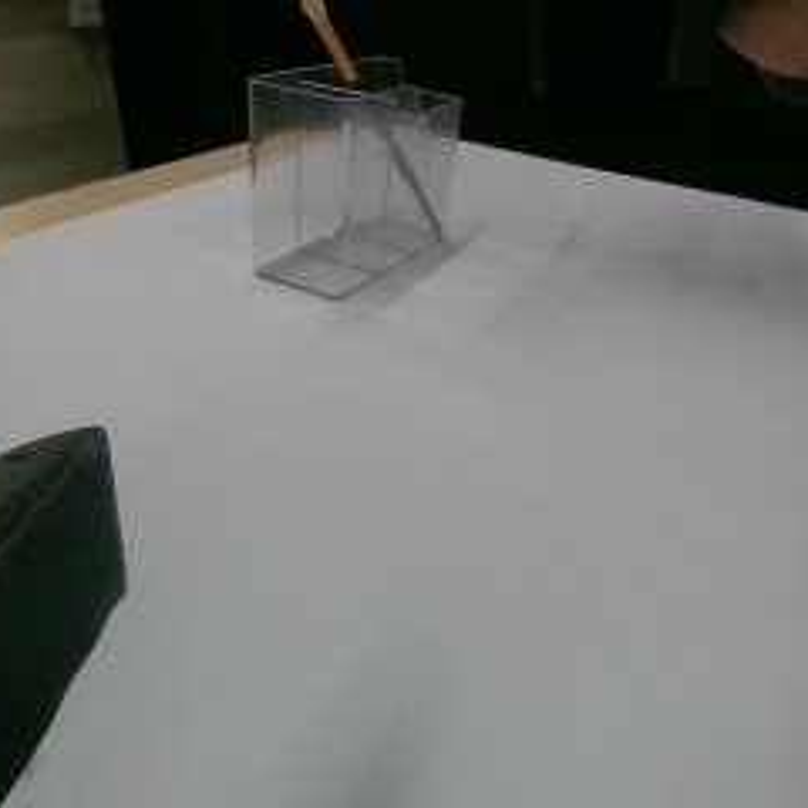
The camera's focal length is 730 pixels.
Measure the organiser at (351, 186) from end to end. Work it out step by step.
Physical size ≈ 12.3 cm
Edges: (355, 62), (355, 291)
Size in pixels = 291 - 62 = 229 px
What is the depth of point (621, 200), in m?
0.573
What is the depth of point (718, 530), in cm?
25.6
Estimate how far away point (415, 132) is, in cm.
38.6
